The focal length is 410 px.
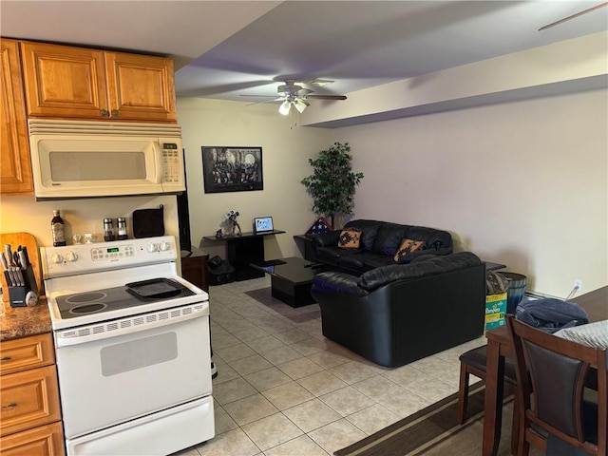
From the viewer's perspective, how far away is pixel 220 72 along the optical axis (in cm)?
437

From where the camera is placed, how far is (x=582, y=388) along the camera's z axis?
64.8 inches

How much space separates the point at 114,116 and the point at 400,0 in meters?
1.91

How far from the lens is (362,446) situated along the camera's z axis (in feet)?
8.05

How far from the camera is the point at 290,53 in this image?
375 centimetres

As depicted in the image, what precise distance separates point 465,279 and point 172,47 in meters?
2.87

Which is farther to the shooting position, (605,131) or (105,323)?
(605,131)

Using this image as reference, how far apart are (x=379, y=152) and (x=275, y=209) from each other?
6.22 ft

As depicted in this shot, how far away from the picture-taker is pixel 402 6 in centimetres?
272

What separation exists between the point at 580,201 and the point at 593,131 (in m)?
0.70

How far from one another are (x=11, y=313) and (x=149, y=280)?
2.38 feet

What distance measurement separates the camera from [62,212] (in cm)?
252

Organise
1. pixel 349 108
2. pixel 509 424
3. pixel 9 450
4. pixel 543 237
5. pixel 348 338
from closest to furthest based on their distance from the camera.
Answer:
pixel 9 450 < pixel 509 424 < pixel 348 338 < pixel 543 237 < pixel 349 108

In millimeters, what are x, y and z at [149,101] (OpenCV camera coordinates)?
(-948, -779, 2539)

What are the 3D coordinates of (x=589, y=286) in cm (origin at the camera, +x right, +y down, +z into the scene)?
(291, 60, 421)

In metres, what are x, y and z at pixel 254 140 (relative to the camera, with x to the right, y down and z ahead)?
(-0.78, -1.38, 6.50)

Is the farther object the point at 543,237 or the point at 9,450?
the point at 543,237

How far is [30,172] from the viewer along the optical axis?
2.25 metres

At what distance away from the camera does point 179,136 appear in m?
2.63

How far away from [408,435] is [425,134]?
423 centimetres

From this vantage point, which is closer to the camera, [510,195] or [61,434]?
[61,434]

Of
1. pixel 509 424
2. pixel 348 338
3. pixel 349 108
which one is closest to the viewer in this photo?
pixel 509 424

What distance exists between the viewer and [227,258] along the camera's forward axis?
6.30 meters
